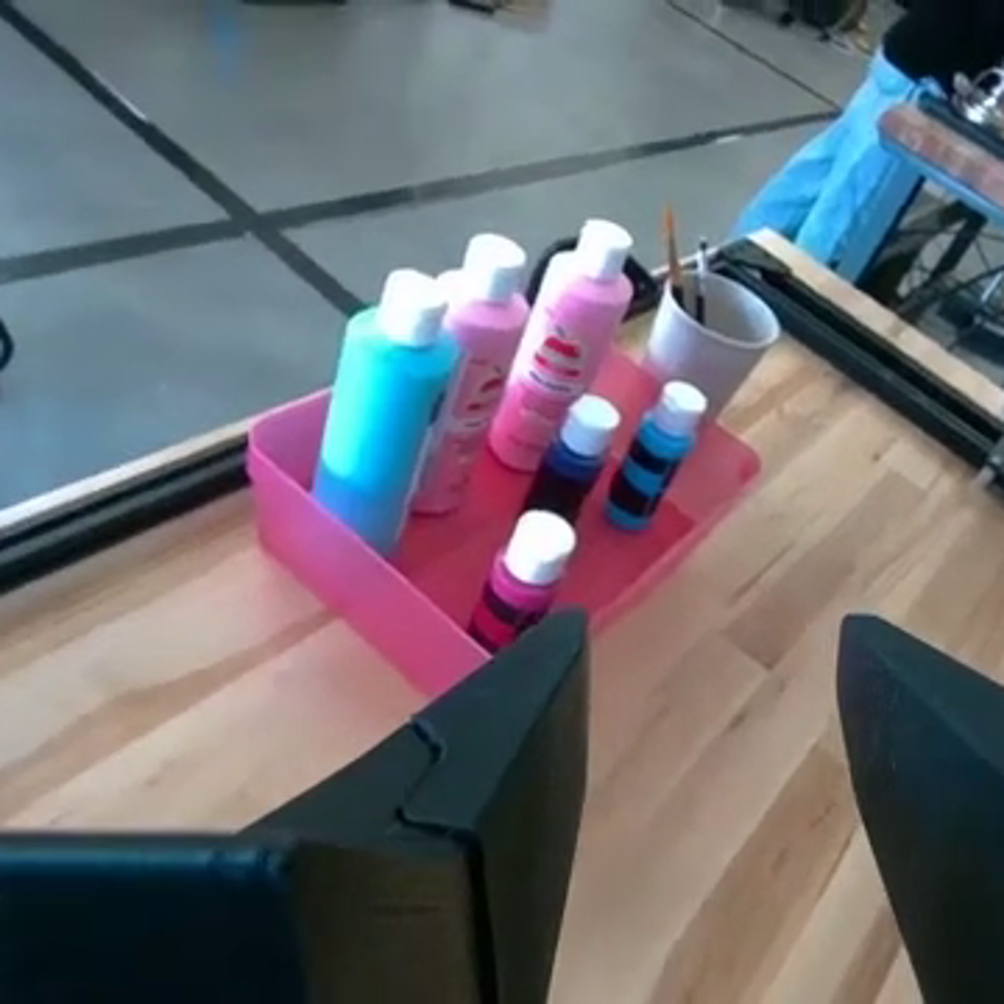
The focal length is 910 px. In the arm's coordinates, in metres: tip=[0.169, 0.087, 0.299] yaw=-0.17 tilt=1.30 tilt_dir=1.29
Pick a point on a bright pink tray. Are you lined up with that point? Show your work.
Bright pink tray: at (375, 570)
Where the gripper would land if lowered straight down: below the image
Gap right in the image ≈ -0.050 m
Gap up in the image ≈ 0.233 m
Image right, in the arm's axes = (cos(yaw), sin(yaw)) = (cos(-0.17), sin(-0.17)) = (0.986, -0.169)
Image up, in the arm's axes = (-sin(yaw), cos(yaw)) = (0.169, 0.986)
Move = gap right × image right + gap up × image up = -0.050 × (0.986, -0.169) + 0.233 × (0.169, 0.986) = (-0.010, 0.238) m
New position = tip + move = (0.169, 0.087) + (-0.010, 0.238) = (0.159, 0.325) m
Distance to move = √((-0.010)² + 0.238²) = 0.238 m
Lined up (within 0.02 m)? 0.238 ≥ 0.02, so no
